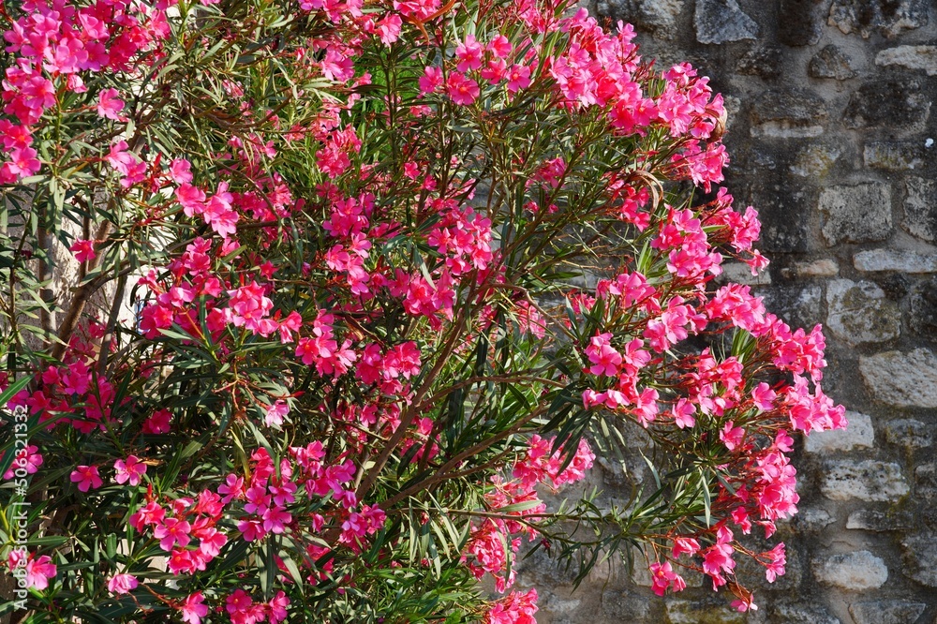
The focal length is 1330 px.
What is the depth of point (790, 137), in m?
2.549
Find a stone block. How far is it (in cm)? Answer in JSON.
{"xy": [863, 481], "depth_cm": 251.6}
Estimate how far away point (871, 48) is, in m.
2.537
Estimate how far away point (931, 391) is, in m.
2.504
